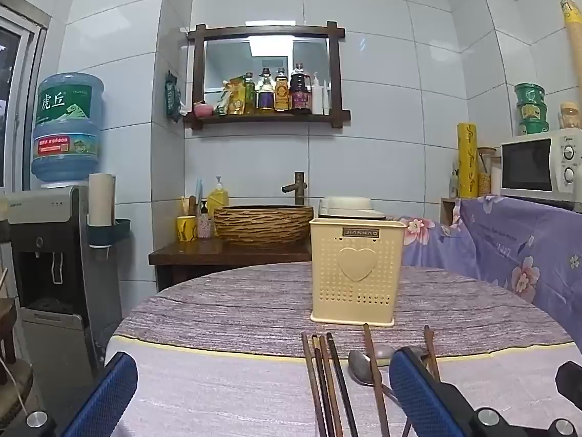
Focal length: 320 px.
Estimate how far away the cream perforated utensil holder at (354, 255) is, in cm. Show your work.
Actual span ~ 13.0 cm
Opposite edges: (312, 270), (399, 274)
Span in pixels = sqrt((399 - 312)**2 + (274 - 270)**2) = 87 px
Depth = focal length * actual span / span in pixels = 320 * 13.0 / 87 = 47.8 cm
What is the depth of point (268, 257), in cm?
102.7
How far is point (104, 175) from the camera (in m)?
0.854
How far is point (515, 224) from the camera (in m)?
0.824
